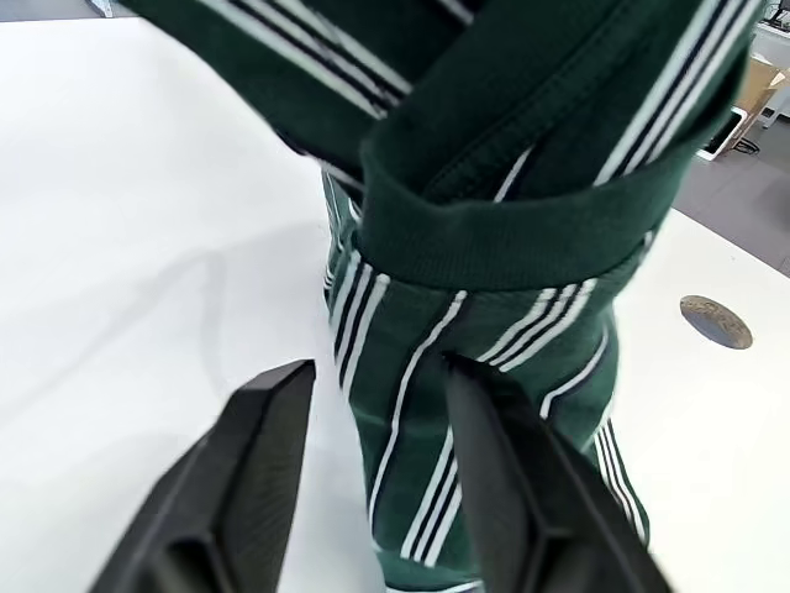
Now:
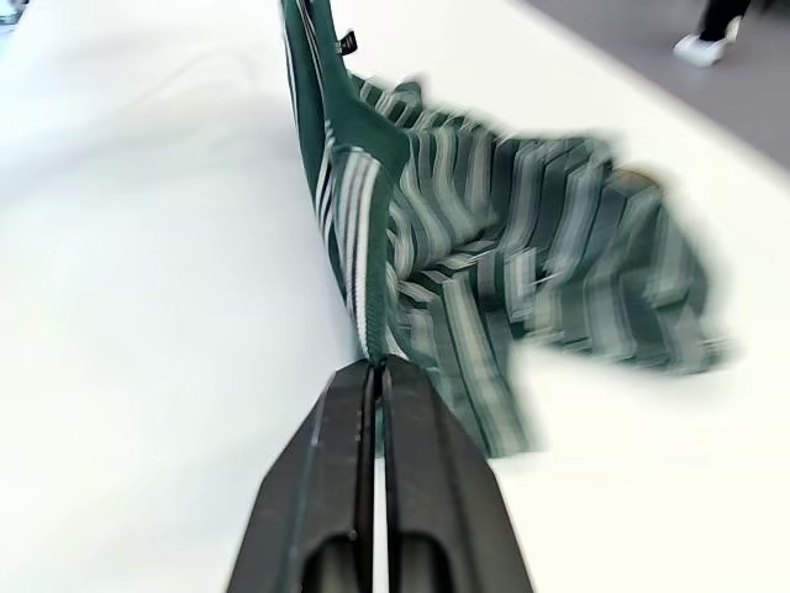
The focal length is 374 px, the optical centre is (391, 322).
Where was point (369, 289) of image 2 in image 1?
moved
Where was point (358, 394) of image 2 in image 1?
on the gripper
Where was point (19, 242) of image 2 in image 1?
out of view
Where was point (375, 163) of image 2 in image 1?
moved
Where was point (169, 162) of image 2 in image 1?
out of view
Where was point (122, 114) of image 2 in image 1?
out of view
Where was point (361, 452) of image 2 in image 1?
on the gripper
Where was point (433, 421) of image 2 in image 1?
on the gripper
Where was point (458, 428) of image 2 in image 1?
on the gripper
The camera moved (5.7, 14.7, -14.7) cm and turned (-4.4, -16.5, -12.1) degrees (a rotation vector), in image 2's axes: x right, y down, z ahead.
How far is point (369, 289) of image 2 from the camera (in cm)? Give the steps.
Same point in image 1: it moved, so can't triangulate
Depth ~ 10.6 cm
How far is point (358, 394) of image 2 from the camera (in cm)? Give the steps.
Same point in image 1: it moves with the camera, so can't triangulate
Depth ~ 7.6 cm
